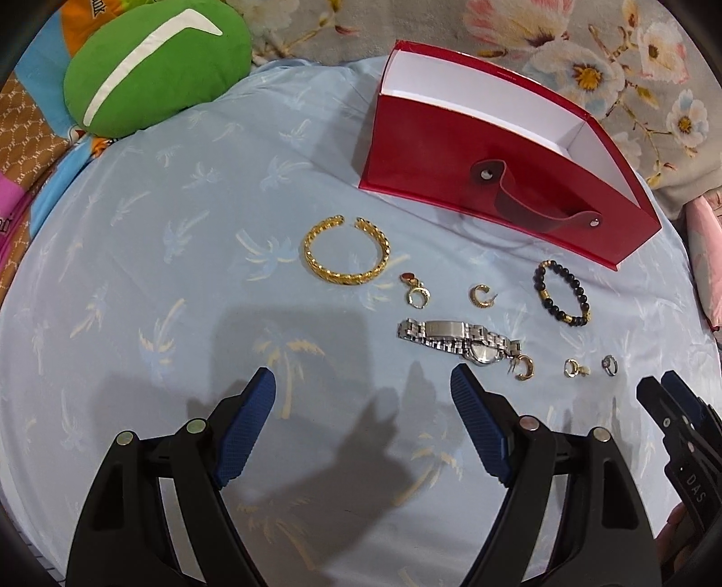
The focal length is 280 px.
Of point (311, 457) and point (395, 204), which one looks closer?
point (311, 457)

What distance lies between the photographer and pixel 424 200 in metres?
0.232

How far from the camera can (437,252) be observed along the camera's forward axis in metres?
0.201

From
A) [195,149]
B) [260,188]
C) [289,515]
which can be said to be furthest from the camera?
[195,149]

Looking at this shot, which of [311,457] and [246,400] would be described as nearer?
[246,400]

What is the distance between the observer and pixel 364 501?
11.7cm

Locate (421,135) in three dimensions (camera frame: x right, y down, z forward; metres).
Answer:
(0.045, -0.116, 0.177)

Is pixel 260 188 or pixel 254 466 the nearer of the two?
pixel 254 466

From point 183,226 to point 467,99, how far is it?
0.409m

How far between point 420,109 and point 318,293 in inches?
5.70

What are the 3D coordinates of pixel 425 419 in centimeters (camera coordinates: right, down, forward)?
(3.7, 7.2, 14.4)

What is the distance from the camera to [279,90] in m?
0.311

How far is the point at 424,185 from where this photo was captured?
222 millimetres

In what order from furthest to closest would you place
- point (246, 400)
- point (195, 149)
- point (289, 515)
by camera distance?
point (195, 149)
point (289, 515)
point (246, 400)

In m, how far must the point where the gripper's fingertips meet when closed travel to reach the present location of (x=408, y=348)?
0.044

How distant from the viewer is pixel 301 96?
12.02 inches

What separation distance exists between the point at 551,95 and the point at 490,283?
0.354 m

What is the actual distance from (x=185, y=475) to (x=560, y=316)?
251 millimetres

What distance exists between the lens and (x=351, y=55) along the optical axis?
0.372 m

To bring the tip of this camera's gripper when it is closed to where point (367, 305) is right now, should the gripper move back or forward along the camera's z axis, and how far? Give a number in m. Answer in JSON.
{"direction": "forward", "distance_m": 0.045}

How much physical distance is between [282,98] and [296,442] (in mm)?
398

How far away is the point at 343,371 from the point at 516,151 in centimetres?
19.7

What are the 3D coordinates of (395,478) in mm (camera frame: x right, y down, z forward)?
(19, 100, 125)

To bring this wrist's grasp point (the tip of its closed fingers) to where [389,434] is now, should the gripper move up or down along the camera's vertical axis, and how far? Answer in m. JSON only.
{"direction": "down", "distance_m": 0.042}

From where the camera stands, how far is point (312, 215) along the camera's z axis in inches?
8.18

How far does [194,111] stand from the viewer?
30.1 cm

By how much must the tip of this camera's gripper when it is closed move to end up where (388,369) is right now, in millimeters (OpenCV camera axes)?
(16, 9, 26)
